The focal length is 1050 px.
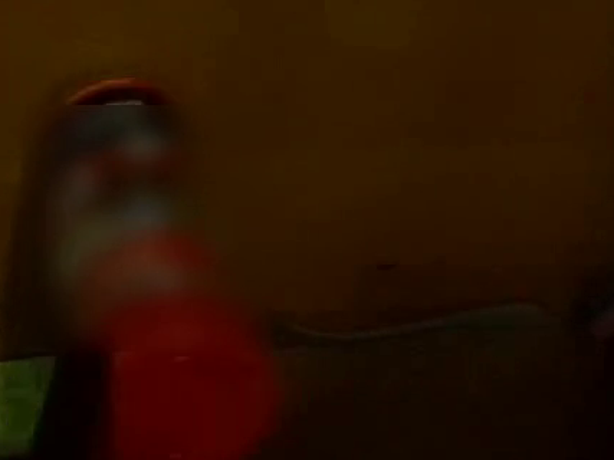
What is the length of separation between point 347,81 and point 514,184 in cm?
9.4

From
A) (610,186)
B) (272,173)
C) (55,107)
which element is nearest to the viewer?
(55,107)

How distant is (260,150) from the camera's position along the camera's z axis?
0.39 metres

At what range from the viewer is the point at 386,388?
0.50 m

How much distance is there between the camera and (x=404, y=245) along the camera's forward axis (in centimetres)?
44.1

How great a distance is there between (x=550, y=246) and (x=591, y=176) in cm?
3.8

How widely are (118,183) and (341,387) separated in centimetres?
19.2

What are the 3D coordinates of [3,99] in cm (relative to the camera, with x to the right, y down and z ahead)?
(-10.2, -4.4, 34.6)

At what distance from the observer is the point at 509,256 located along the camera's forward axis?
46.1cm

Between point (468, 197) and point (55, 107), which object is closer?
point (55, 107)

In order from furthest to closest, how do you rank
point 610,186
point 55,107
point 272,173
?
point 610,186 > point 272,173 > point 55,107

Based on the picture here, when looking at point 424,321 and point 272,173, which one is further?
point 424,321

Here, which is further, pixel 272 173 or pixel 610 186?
pixel 610 186

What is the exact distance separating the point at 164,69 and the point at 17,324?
12.4cm

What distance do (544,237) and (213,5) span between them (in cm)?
18.9

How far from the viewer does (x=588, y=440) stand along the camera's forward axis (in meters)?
0.56

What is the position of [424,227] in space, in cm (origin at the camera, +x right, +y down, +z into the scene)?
(4.7, -0.1, 43.8)

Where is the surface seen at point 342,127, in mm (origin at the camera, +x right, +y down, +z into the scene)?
(13, -38, 395)

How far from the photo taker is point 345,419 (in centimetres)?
50.2

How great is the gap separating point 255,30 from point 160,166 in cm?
5.6

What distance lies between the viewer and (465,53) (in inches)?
15.29

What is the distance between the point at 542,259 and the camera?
1.534 feet

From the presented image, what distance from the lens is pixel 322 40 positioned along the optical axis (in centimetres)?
36.8
